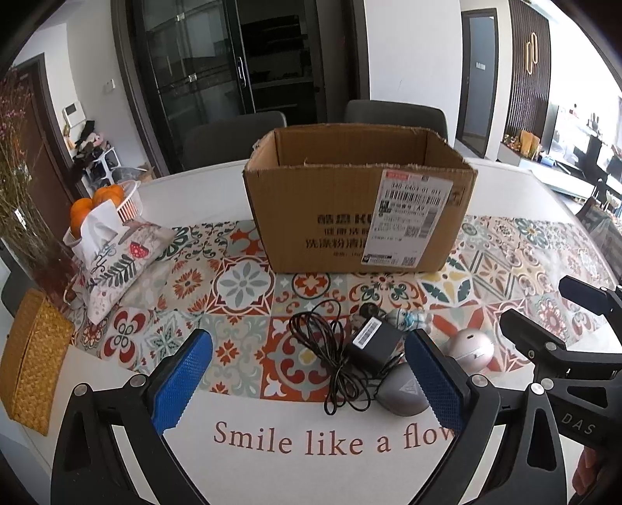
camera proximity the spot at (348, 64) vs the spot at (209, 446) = The spot at (209, 446).
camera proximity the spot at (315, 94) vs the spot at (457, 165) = The spot at (457, 165).
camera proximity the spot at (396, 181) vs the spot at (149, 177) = The spot at (396, 181).
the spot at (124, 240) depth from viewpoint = 12.6 inches.
